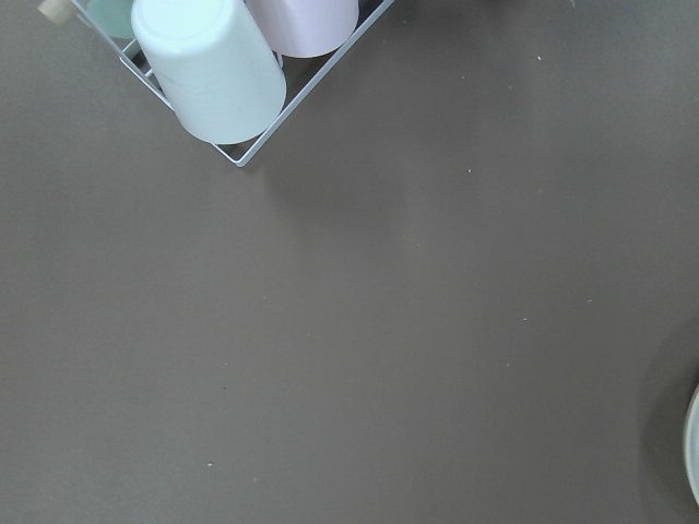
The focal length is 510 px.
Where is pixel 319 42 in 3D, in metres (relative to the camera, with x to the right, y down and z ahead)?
(-0.019, -0.141, 0.321)

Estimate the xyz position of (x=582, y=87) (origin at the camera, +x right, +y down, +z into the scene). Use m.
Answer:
(0.191, -0.145, 0.416)

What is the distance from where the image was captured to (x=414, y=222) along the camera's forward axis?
0.412 meters

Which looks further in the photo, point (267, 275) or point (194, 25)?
point (267, 275)

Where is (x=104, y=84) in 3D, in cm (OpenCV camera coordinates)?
(-20.1, -14.8, 41.5)

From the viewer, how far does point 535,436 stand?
15.99 inches

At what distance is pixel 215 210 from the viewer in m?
0.412

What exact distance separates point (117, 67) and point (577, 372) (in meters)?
0.450

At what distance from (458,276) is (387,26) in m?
0.213

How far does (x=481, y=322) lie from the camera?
409 mm

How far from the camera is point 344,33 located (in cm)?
32.8

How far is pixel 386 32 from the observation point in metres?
0.417

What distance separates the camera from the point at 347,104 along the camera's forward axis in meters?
0.415

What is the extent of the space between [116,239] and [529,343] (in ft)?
1.127

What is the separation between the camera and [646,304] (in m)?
0.410

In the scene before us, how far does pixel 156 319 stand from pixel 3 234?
0.143 metres

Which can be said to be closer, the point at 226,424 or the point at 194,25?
the point at 194,25

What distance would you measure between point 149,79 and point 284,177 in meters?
0.131

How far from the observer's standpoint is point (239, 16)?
25.8 centimetres

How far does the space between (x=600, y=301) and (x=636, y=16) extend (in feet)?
0.781

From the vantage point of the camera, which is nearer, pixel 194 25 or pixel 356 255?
pixel 194 25
